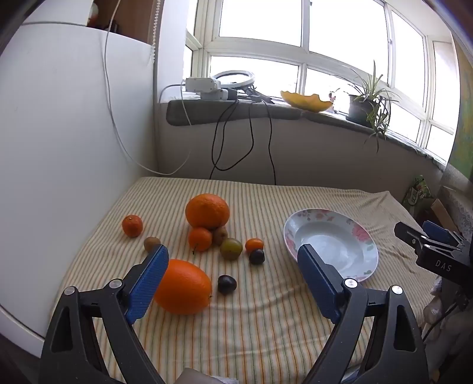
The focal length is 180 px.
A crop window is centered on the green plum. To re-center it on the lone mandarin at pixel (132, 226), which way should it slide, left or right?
left
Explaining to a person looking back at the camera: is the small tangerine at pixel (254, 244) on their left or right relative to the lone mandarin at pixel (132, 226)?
left
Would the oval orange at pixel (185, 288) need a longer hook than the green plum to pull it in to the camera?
no
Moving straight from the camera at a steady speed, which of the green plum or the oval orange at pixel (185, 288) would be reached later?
the green plum
